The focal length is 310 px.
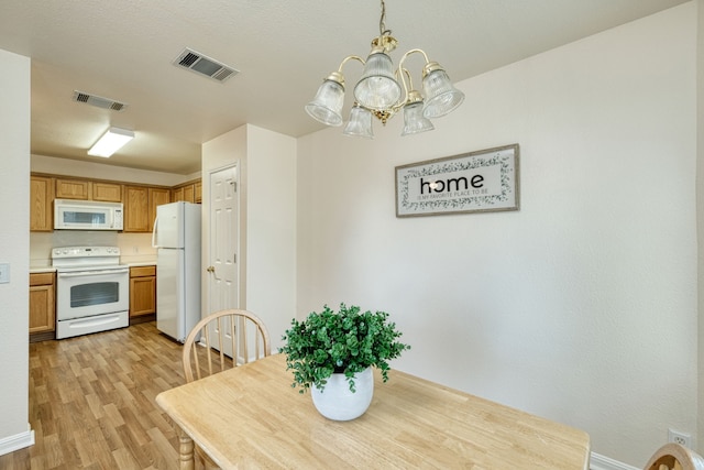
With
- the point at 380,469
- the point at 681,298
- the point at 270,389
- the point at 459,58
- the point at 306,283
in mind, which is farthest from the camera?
the point at 306,283

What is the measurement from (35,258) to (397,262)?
5.03 meters

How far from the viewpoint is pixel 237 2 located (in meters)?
1.51

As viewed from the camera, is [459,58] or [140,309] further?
[140,309]

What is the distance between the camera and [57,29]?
1.69m

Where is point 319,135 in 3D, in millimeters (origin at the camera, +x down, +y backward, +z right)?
(-1033, -3279, -339)

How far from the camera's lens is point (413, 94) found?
49.1 inches

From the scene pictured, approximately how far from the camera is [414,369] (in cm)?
252

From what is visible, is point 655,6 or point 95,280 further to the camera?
point 95,280

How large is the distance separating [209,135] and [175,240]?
4.52 ft

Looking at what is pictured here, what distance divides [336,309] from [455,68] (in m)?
2.29

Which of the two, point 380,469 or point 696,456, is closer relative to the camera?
point 696,456

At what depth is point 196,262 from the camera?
3.98m

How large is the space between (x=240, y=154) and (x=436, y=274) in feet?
7.33

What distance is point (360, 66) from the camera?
2039 mm

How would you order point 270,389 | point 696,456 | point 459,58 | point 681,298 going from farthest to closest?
1. point 459,58
2. point 681,298
3. point 270,389
4. point 696,456

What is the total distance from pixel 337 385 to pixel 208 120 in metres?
2.85

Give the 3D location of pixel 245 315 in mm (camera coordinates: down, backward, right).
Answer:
(434, -1698, -574)

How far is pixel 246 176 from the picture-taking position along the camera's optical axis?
3.08 metres

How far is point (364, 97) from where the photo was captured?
1.08 meters

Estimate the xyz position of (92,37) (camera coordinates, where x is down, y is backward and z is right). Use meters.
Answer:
(-1.10, -1.76, -1.45)

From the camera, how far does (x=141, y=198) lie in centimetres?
503

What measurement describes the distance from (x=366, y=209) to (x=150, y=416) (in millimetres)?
2293
